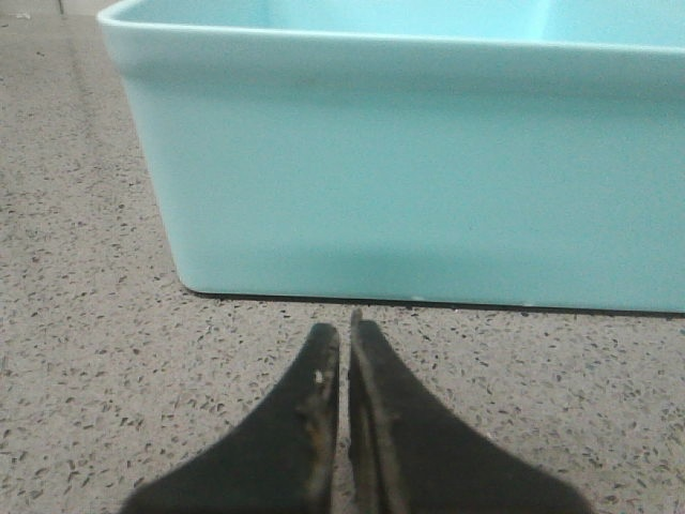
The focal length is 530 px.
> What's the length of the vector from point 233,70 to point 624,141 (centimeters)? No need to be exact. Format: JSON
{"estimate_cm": 12}
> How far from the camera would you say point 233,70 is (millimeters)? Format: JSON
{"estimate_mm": 150}
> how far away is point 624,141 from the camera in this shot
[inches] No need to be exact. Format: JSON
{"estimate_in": 6}
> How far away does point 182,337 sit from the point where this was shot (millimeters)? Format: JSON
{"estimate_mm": 190}
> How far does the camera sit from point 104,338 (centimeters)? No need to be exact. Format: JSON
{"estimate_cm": 19}
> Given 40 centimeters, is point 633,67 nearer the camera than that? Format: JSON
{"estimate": true}
